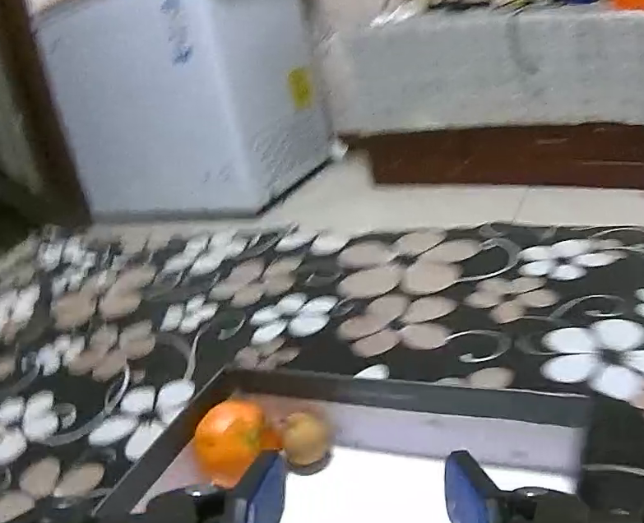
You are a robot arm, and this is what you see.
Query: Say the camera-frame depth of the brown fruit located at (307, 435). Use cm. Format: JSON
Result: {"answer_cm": 27.1}
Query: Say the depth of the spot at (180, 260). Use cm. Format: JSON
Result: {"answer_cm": 55.2}
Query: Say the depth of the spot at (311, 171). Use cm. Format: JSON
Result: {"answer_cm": 223.5}
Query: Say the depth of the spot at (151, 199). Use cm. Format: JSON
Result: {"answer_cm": 210.4}
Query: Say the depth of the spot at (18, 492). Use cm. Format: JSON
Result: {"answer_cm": 30.3}
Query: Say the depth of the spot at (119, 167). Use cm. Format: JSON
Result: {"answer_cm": 211.1}
